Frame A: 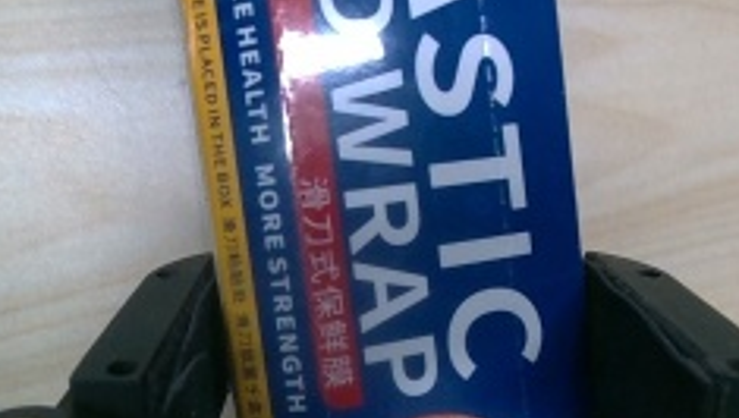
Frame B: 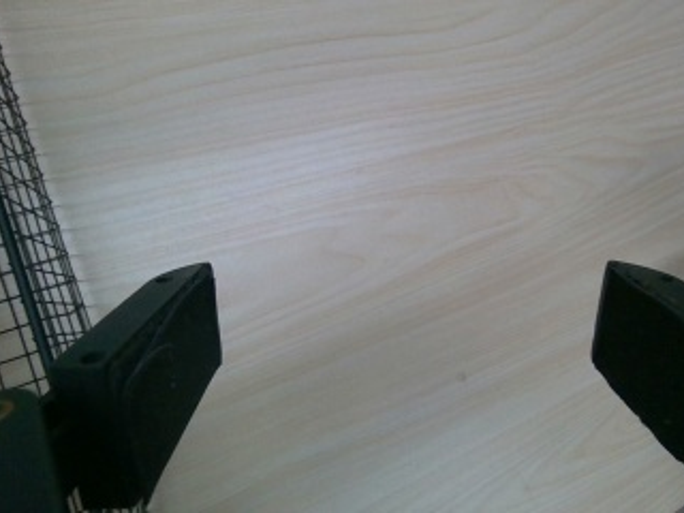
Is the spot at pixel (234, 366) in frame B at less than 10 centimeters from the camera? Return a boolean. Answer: false
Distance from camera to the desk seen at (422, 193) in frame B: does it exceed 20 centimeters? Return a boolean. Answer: true
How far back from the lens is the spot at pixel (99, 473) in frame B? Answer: approx. 7 centimeters
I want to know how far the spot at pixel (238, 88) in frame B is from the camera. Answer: approx. 26 centimeters
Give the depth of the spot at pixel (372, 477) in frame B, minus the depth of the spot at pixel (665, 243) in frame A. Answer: 10 centimeters
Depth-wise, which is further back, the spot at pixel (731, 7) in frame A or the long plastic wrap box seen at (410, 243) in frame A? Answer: the spot at pixel (731, 7) in frame A
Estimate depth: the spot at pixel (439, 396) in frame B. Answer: approx. 27 centimeters
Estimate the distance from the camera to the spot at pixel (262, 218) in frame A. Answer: approx. 9 centimeters
